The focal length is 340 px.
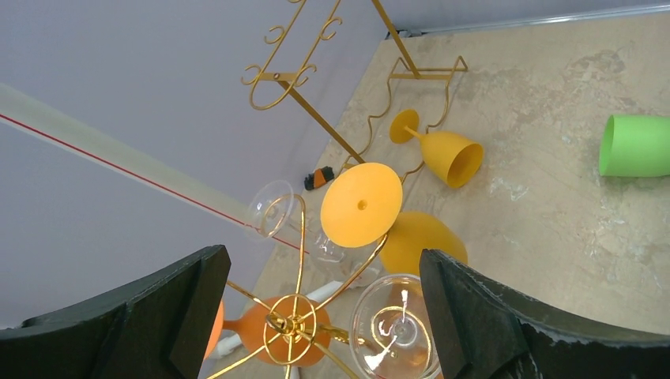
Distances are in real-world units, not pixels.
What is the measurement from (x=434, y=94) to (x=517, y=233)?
35.0 cm

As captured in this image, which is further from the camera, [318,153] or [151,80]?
[318,153]

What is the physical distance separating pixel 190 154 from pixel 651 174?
0.70m

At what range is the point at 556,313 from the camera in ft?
0.25

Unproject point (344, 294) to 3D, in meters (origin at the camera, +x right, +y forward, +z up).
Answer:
(0.009, 0.636, -0.191)

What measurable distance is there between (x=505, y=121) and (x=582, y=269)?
0.28m

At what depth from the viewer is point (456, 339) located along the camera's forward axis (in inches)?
3.90

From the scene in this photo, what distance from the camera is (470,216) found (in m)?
0.57

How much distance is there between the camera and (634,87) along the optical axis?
51.6 cm

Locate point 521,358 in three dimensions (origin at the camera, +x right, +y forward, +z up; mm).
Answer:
(35, 64, -32)

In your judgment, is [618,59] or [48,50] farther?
[618,59]

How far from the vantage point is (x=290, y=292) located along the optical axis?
70.8 cm

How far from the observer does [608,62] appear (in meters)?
0.55

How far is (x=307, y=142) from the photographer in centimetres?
80.4

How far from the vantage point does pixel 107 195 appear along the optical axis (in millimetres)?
534

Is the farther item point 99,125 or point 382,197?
point 99,125

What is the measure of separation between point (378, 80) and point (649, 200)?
1.910 ft

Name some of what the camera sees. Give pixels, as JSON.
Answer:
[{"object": "clear wine glass", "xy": [395, 328]}]
